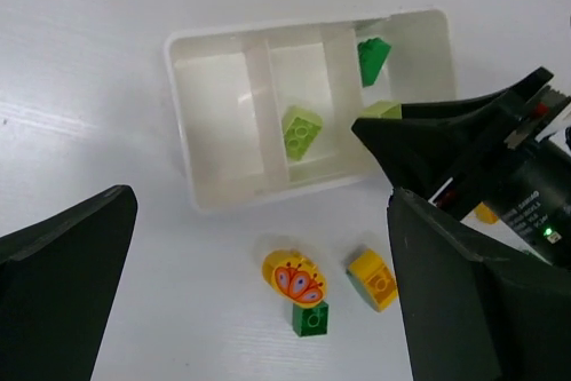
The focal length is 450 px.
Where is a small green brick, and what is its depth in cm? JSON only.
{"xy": [309, 320], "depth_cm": 46.3}
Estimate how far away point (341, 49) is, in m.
0.438
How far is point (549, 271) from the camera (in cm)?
7.7
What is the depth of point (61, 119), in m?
0.395
